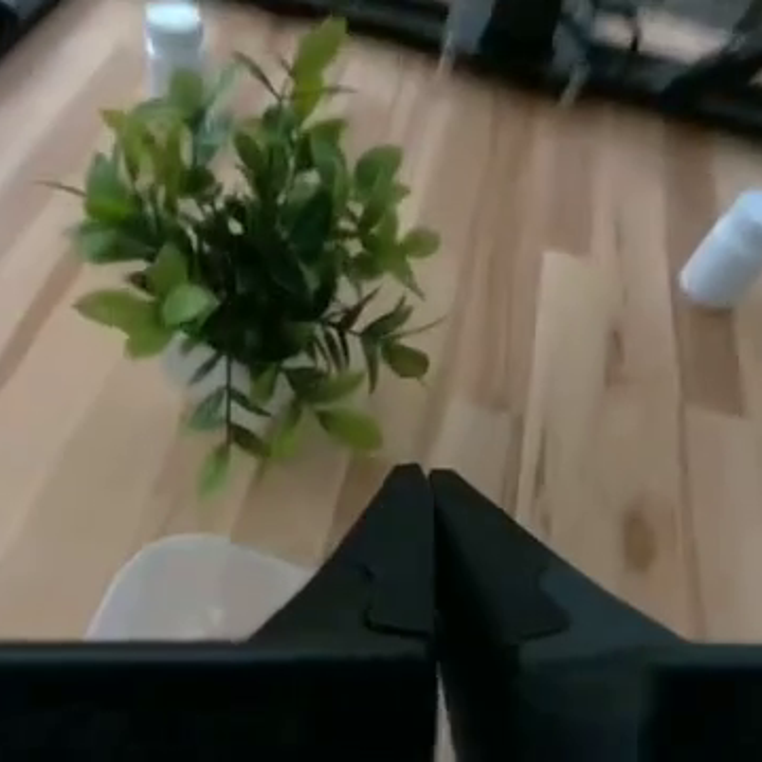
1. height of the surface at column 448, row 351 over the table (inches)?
0.0 inches
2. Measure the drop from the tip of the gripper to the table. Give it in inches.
8.2 inches
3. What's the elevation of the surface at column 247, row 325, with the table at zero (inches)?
3.5 inches
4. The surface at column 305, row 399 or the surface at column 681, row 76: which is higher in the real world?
The surface at column 305, row 399
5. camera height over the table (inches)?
12.1 inches
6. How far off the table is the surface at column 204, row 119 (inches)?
5.6 inches
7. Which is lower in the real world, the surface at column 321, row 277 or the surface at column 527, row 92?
The surface at column 527, row 92
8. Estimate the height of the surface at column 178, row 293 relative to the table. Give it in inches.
4.5 inches
